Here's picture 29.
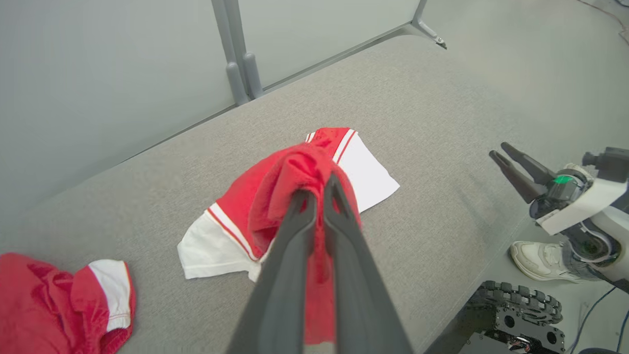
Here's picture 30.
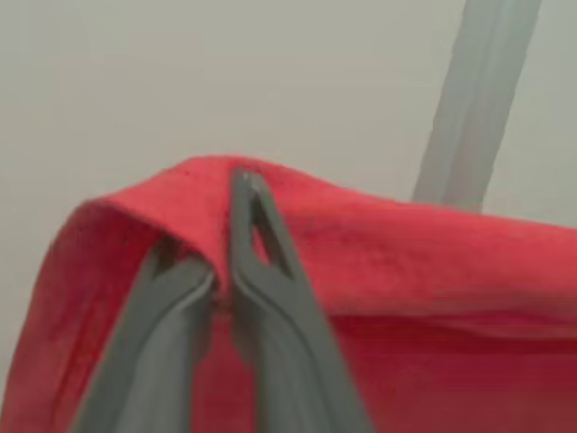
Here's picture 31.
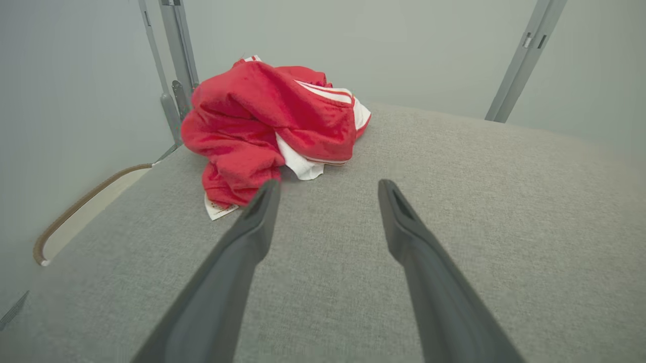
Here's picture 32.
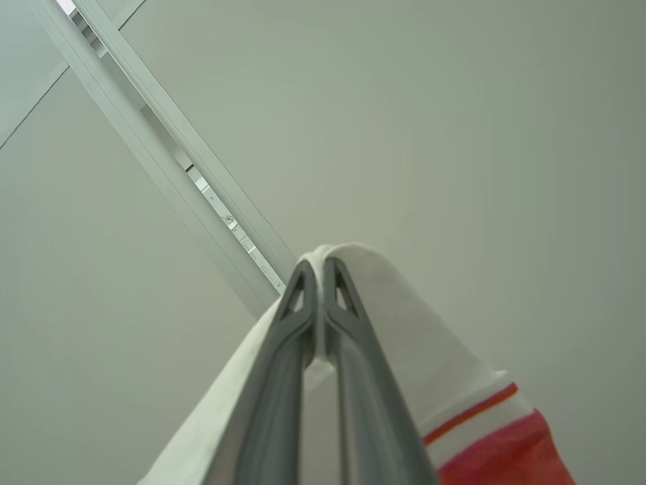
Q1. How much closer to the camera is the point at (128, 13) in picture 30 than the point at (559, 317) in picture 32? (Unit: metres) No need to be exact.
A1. 0.05 m

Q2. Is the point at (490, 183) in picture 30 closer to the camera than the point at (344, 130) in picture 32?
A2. no

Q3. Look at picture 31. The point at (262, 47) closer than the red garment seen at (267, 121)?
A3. no

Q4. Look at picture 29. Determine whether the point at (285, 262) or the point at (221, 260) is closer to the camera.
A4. the point at (285, 262)

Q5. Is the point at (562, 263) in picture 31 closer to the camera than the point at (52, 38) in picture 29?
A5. yes

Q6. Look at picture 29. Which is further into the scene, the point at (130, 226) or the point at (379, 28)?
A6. the point at (379, 28)

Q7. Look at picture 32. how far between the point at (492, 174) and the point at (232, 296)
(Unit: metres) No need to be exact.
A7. approximately 0.33 m

